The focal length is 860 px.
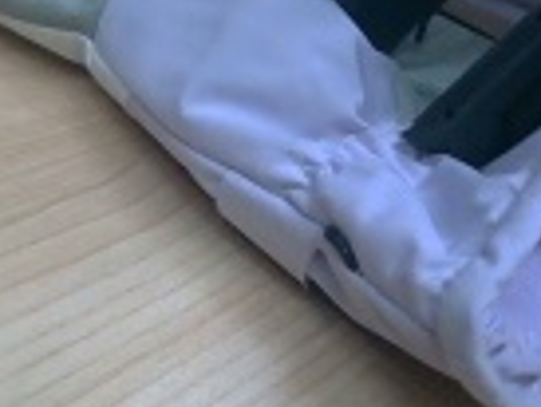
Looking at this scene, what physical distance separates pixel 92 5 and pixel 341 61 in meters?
0.081

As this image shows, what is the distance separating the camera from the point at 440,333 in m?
0.150

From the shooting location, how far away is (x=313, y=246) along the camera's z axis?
17.6 centimetres

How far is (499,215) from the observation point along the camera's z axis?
0.519ft

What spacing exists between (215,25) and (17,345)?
87 millimetres

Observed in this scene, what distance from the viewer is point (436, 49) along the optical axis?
0.277 m

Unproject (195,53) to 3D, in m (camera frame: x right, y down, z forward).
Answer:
(-0.018, -0.035, 0.200)

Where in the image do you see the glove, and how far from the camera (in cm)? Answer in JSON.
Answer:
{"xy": [227, 69], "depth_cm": 19.5}

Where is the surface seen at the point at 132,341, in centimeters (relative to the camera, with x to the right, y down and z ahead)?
(-2.8, 2.7, 16.9)

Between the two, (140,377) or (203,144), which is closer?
(140,377)

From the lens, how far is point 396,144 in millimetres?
184

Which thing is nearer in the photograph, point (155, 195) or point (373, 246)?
point (373, 246)

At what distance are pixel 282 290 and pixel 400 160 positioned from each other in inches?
1.48

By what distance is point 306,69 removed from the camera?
0.619 feet

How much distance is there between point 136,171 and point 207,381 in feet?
0.220

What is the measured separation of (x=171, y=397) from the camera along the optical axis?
16.0 cm

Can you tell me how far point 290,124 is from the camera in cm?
18.8
